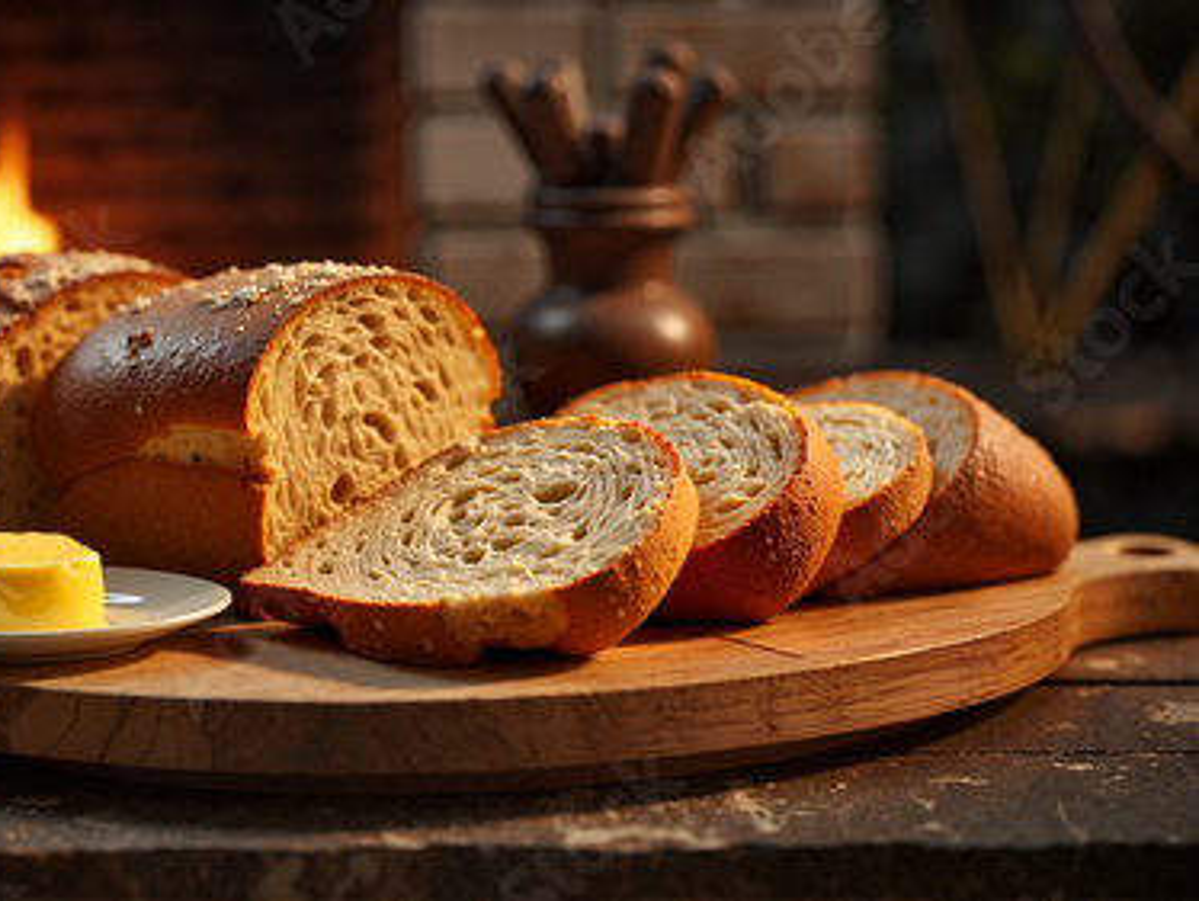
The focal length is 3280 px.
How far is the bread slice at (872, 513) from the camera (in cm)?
92.0
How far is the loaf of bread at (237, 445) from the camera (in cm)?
93.2
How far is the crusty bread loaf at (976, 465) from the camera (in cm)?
94.1
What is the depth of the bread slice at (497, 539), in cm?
86.7
